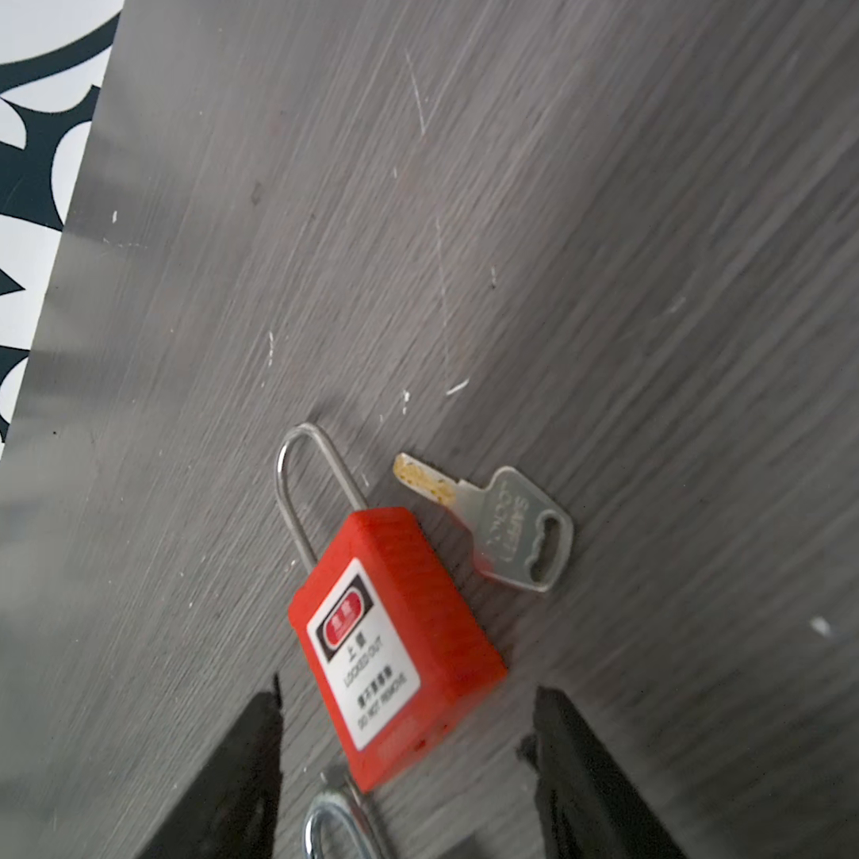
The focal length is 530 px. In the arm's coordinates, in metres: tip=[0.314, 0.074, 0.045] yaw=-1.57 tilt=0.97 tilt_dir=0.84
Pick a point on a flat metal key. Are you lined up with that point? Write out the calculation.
Flat metal key: at (520, 537)
Spot straight below the gripper: (461, 695)
Gap right in the image: about 0.004 m
Gap up in the image: about 0.028 m
Image right, in the arm's axes = (cos(yaw), sin(yaw)) = (cos(-1.57), sin(-1.57)) = (0.001, -1.000)
Image up, in the arm's axes = (-sin(yaw), cos(yaw)) = (1.000, 0.001)
Move = gap right * image right + gap up * image up = 0.004 * (0.001, -1.000) + 0.028 * (1.000, 0.001) = (0.028, -0.004) m
New position = tip + move = (0.314, 0.074) + (0.028, -0.004) = (0.342, 0.070) m
Distance to move = sqrt(0.028^2 + (-0.004)^2) = 0.028 m
Lined up (within 0.02 m)? 0.028 >= 0.02, so no
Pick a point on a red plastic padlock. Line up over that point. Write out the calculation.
Red plastic padlock: at (389, 640)
Spot straight below the gripper: (461, 695)
Gap right in the image: about -0.015 m
Gap up in the image: about 0.008 m
Image right, in the arm's axes = (cos(yaw), sin(yaw)) = (cos(-1.57), sin(-1.57)) = (0.001, -1.000)
Image up, in the arm's axes = (-sin(yaw), cos(yaw)) = (1.000, 0.001)
Move = gap right * image right + gap up * image up = -0.015 * (0.001, -1.000) + 0.008 * (1.000, 0.001) = (0.008, 0.015) m
New position = tip + move = (0.314, 0.074) + (0.008, 0.015) = (0.322, 0.089) m
Distance to move = sqrt(0.008^2 + 0.015^2) = 0.017 m
Lined up before moving (within 0.02 m)? 0.017 < 0.02, so yes
